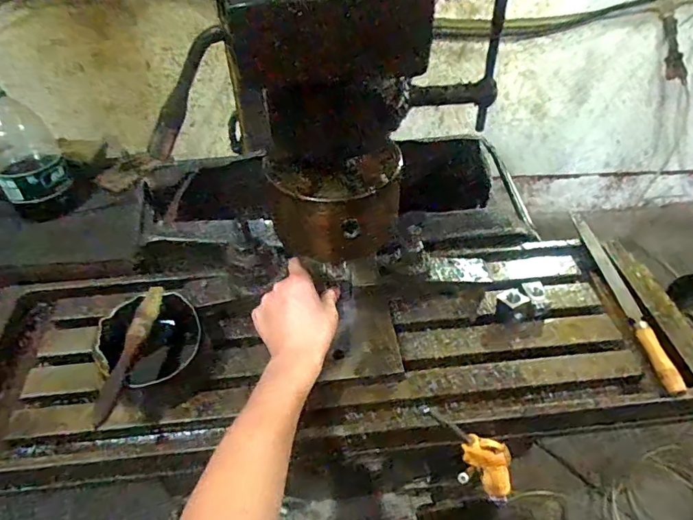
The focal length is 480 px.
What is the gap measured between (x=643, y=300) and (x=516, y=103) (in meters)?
1.288

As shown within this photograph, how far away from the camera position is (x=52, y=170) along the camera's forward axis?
1.307 meters

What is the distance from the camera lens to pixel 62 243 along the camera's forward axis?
4.521 ft

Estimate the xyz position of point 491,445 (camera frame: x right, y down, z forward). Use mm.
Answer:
(140, 179, 462)

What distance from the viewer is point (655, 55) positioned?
1.532m

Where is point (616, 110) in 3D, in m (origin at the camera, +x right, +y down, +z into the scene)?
(0.972, -0.537, 1.719)

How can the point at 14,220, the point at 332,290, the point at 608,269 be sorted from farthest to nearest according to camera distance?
the point at 14,220 > the point at 608,269 > the point at 332,290

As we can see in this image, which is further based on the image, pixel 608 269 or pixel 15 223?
pixel 15 223

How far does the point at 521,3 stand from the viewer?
145.0 cm

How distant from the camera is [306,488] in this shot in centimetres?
57.0

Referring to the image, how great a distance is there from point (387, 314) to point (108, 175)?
122.0cm

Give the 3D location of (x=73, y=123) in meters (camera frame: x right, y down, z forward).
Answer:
(-0.936, -0.466, 1.635)

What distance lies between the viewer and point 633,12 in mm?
1450

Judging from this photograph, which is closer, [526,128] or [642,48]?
[642,48]

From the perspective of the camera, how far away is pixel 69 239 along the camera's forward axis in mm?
1384

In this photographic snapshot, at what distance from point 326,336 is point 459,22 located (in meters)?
1.318

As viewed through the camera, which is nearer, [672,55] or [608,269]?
[608,269]

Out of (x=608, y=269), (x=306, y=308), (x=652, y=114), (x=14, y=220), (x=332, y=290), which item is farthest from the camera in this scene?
(x=652, y=114)

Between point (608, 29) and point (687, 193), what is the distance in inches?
38.88

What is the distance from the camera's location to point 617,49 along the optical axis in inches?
60.82

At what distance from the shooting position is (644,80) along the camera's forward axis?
1.622m

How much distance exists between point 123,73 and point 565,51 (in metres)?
1.425

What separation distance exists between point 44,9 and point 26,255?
0.714 meters
